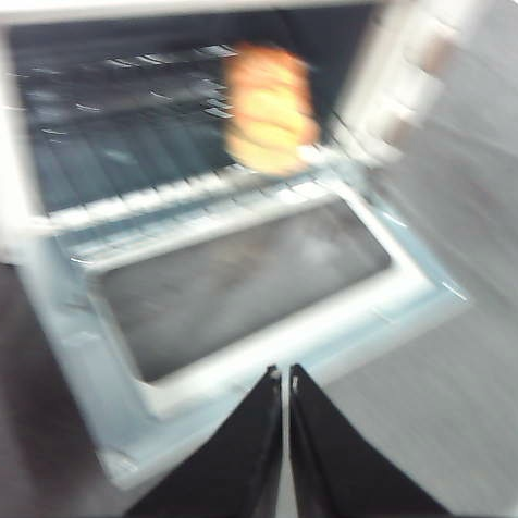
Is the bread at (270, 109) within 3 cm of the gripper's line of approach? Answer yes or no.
No
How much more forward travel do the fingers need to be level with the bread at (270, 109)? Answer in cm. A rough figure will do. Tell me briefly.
Looks like 25 cm.
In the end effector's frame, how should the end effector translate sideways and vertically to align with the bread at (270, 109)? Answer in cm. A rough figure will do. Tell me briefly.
It's 1 cm to the left and 5 cm up.
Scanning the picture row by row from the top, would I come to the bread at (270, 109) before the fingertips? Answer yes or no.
Yes.
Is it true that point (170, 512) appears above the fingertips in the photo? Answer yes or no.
No.
